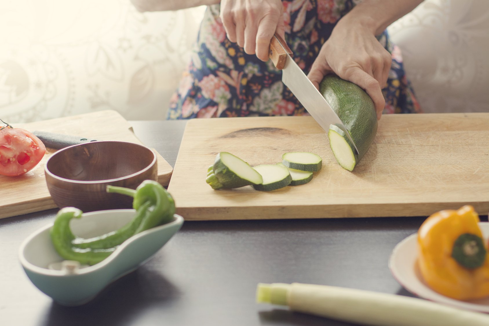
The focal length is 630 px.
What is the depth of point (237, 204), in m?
0.82
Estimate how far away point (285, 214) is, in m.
0.81
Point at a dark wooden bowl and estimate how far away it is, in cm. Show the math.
Position in the image: (98, 172)
Endpoints: (47, 184), (156, 162)
Size in pixels = √((156 - 47)² + (184 - 162)²) = 111 px
True size ≈ 14.2 cm
Depth = focal length × true size / size in pixels = 630 × 14.2 / 111 = 80.6 cm
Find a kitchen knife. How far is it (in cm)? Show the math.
Position in the image: (304, 87)
Endpoints: (270, 42), (357, 153)
Size in pixels = √((357 - 270)² + (153 - 42)²) = 141 px
True size ≈ 23.0 cm
Depth = focal length × true size / size in pixels = 630 × 23.0 / 141 = 102.8 cm
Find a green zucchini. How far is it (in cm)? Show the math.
Position in the image: (350, 119)
Endpoints: (340, 78), (352, 169)
Size in pixels = √((352 - 340)² + (169 - 78)²) = 92 px
True size ≈ 14.8 cm
Depth = focal length × true size / size in pixels = 630 × 14.8 / 92 = 101.3 cm
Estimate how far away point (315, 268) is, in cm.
70.8
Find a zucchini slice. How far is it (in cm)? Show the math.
Position in the image: (231, 173)
Endpoints: (208, 170), (261, 176)
Size in pixels = √((261 - 208)² + (176 - 170)²) = 53 px
True size ≈ 7.2 cm
Depth = focal length × true size / size in pixels = 630 × 7.2 / 53 = 85.6 cm
